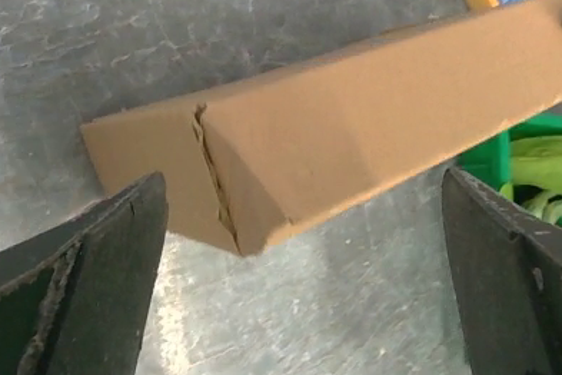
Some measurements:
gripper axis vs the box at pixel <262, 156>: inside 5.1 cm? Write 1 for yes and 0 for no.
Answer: 1
